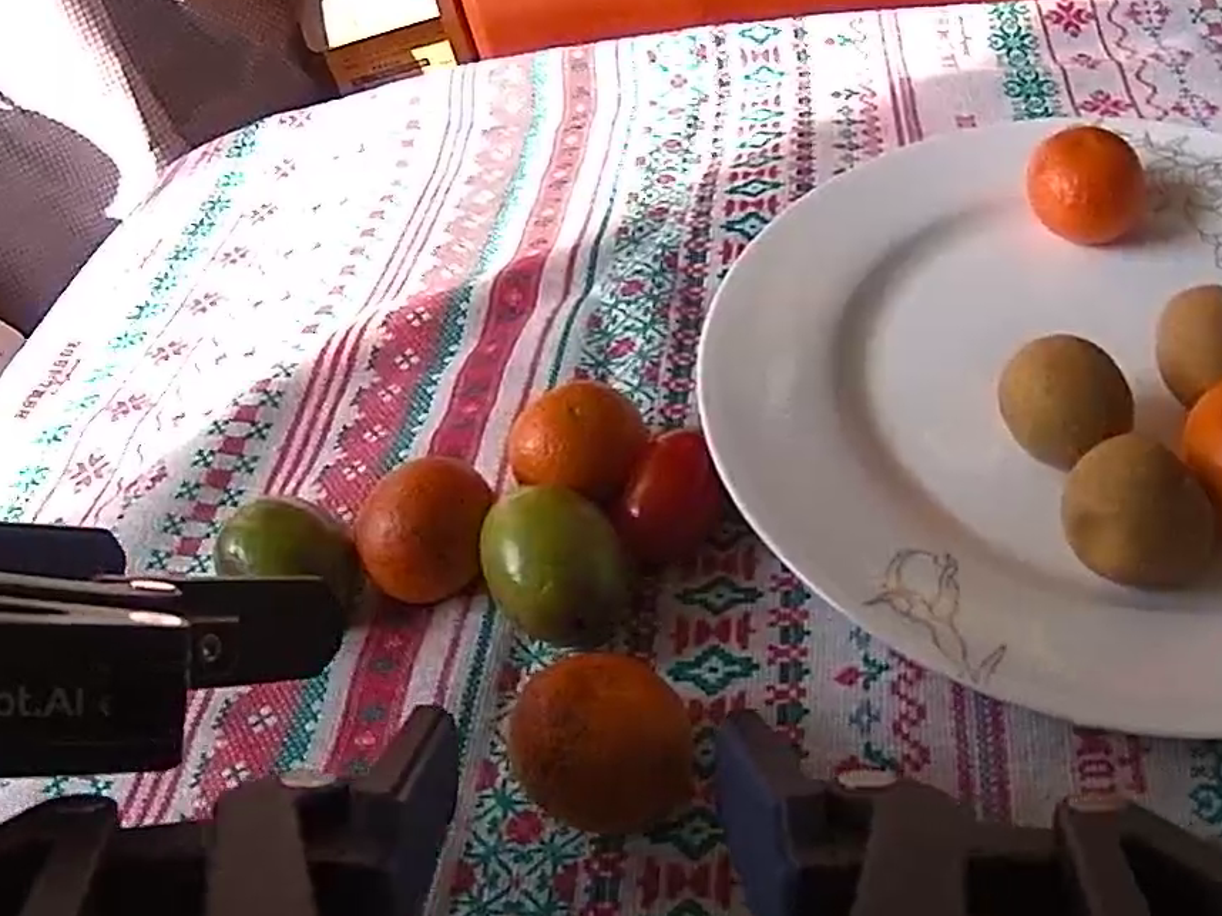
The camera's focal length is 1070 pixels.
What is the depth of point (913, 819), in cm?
8.6
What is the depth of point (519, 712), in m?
0.175
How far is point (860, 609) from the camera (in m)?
0.179
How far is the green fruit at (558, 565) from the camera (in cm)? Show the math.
Physical size: about 2.8 cm
Edge pixels: (482, 565), (628, 565)
Size in pixels = 628 - 482 = 146 px
Depth = focal length * physical size / size in pixels = 1070 * 2.8 / 146 = 20.5 cm
